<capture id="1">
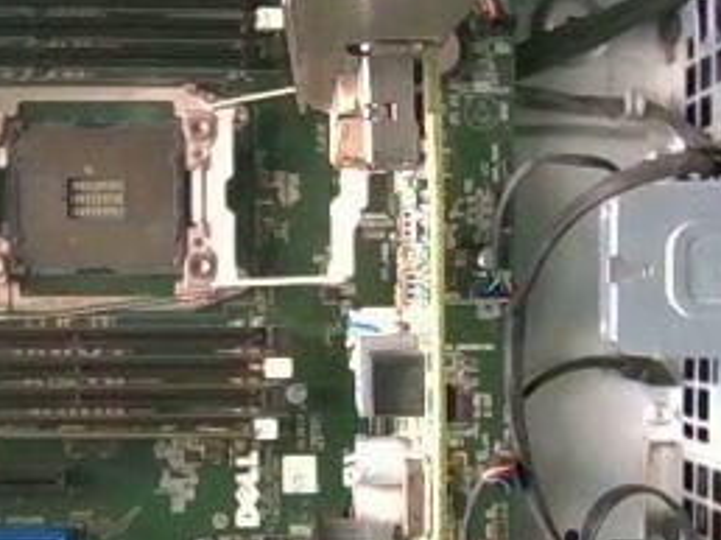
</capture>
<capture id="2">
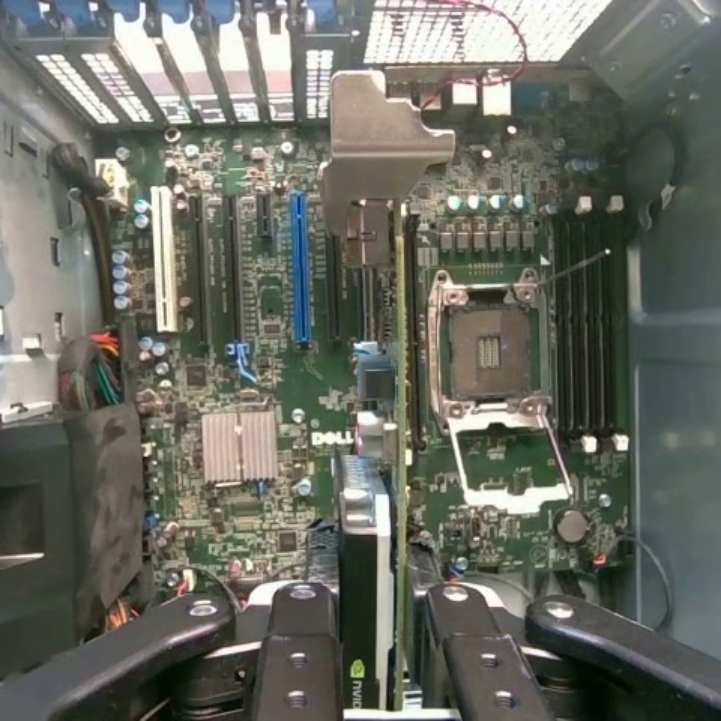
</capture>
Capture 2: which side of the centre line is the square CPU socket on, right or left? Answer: right
